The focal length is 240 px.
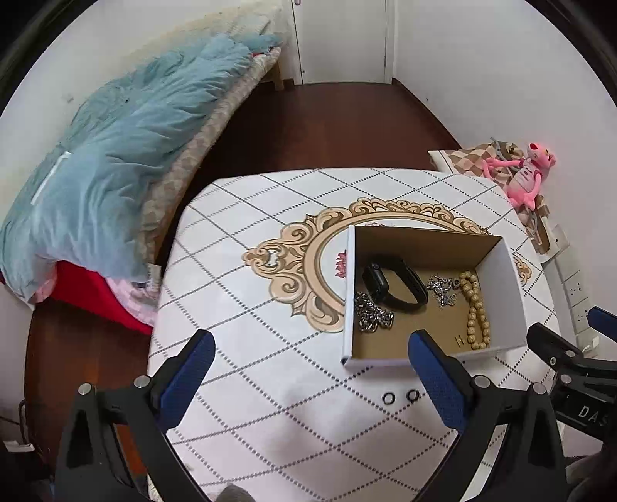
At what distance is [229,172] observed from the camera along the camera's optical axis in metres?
1.124

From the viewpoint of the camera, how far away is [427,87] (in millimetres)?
1150

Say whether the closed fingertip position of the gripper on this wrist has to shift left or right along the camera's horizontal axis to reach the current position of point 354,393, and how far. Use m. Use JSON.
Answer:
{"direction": "right", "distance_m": 0.043}

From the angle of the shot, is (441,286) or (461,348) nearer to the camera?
(461,348)

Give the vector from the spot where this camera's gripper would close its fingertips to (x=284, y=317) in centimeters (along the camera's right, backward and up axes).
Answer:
(-2.7, -12.0, -2.5)

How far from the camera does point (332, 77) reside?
171.8 centimetres

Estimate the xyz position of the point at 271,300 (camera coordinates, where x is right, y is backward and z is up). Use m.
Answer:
(-0.043, -0.262, -0.043)

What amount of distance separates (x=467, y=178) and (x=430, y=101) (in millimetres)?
1380

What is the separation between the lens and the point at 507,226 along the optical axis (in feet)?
0.933

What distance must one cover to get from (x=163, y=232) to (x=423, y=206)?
502 millimetres

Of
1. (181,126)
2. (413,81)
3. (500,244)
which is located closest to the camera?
(500,244)

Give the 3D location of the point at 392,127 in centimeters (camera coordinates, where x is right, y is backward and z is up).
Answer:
(52.1, -126.1, 85.3)

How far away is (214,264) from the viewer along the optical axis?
293 millimetres

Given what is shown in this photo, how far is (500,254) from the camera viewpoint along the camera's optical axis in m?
0.203

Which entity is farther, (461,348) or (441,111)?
(441,111)

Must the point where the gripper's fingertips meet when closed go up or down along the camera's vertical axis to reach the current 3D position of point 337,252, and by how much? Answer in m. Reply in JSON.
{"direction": "up", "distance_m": 0.046}

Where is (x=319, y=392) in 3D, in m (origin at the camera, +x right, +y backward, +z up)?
(0.009, -0.207, -0.127)

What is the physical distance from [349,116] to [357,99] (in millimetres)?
344

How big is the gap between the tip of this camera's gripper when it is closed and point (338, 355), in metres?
0.115

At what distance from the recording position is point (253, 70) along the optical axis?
2.881ft

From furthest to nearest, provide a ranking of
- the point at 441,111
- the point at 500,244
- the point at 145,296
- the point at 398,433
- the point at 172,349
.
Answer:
the point at 441,111
the point at 145,296
the point at 172,349
the point at 500,244
the point at 398,433

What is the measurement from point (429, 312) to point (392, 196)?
17.9cm

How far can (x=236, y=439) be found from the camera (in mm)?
183

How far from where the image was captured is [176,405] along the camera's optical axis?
66 mm

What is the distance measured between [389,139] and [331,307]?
1.274 metres

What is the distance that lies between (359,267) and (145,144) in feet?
1.457

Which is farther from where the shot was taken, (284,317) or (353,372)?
(284,317)
